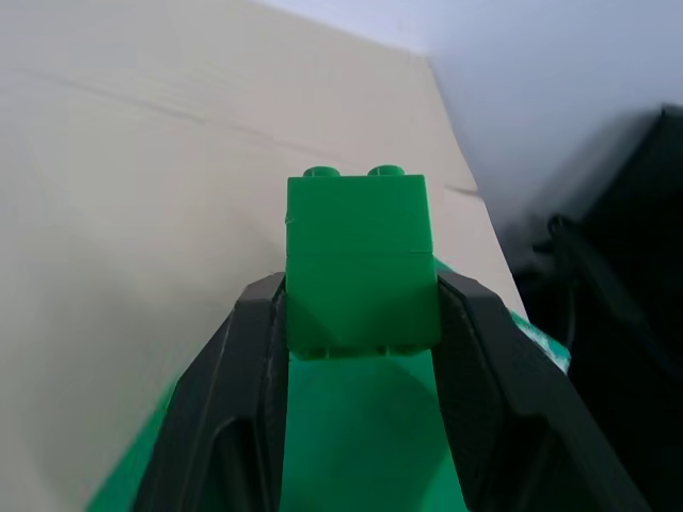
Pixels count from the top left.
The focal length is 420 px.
Which object, the spot at pixel x=404, y=299 or the spot at pixel x=215, y=394, has more distance to the camera?

The spot at pixel x=404, y=299.

Quick check: how far is the spot at pixel x=308, y=328 from the spot at pixel x=210, y=355?

~2 cm.

which of the spot at pixel x=403, y=262 and the spot at pixel x=210, y=355 does the camera see from farther away

The spot at pixel x=403, y=262.

Where along the depth axis is the spot at pixel x=276, y=296, counting from the camera?

~8 cm.

Determine whether the spot at pixel x=378, y=232 is located at a distance greater than 7 cm from the camera.

Yes.

Estimate depth: the spot at pixel x=308, y=328.

~8 cm.

Straight-line distance, the spot at pixel x=403, y=262 to the spot at pixel x=276, y=296?

~3 cm.

